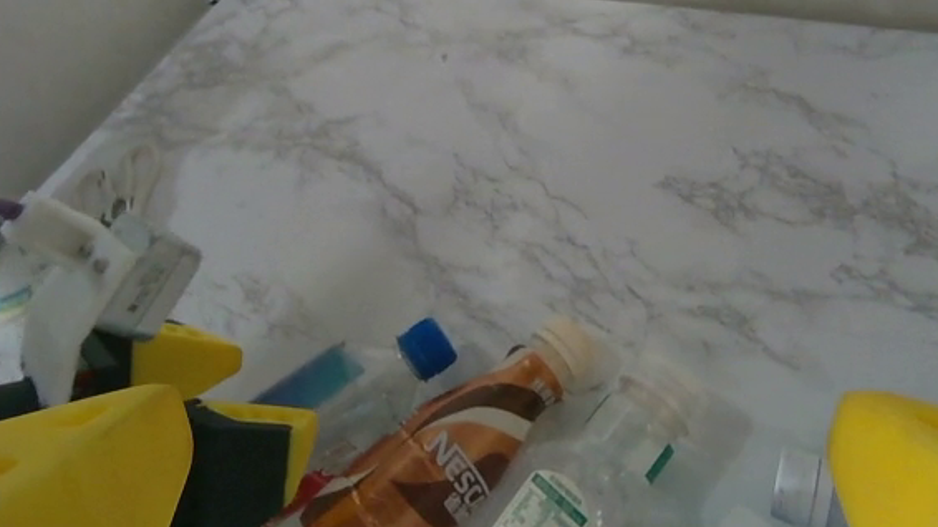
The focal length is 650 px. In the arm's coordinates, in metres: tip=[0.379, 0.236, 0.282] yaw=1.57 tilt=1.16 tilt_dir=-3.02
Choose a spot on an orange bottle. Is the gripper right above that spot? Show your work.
Orange bottle: pixel (458, 448)
Spot straight below the gripper: below the image
Gap right in the image ≈ -0.081 m
Gap up in the image ≈ 0.067 m
Image right, in the arm's axes = (cos(yaw), sin(yaw)) = (cos(1.57), sin(1.57)) = (0.001, 1.000)
Image up, in the arm's axes = (-sin(yaw), cos(yaw)) = (-1.000, 0.001)
Move = gap right * image right + gap up * image up = -0.081 * (0.001, 1.000) + 0.067 * (-1.000, 0.001) = (-0.067, -0.081) m
Goal = tip + move = (0.379, 0.236) + (-0.067, -0.081) = (0.312, 0.155) m
Distance to move = sqrt((-0.067)^2 + (-0.081)^2) = 0.105 m
Lined up (within 0.02 m)? 0.105 >= 0.02, so no
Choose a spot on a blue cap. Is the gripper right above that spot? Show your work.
Blue cap: pixel (425, 350)
Spot straight below the gripper: below the image
Gap right in the image ≈ -0.108 m
Gap up in the image ≈ 0.124 m
Image right, in the arm's axes = (cos(yaw), sin(yaw)) = (cos(1.57), sin(1.57)) = (0.001, 1.000)
Image up, in the arm's axes = (-sin(yaw), cos(yaw)) = (-1.000, 0.001)
Move = gap right * image right + gap up * image up = -0.108 * (0.001, 1.000) + 0.124 * (-1.000, 0.001) = (-0.124, -0.108) m
Goal = tip + move = (0.379, 0.236) + (-0.124, -0.108) = (0.255, 0.128) m
Distance to move = sqrt((-0.124)^2 + (-0.108)^2) = 0.164 m
Lined up (within 0.02 m)? 0.164 >= 0.02, so no
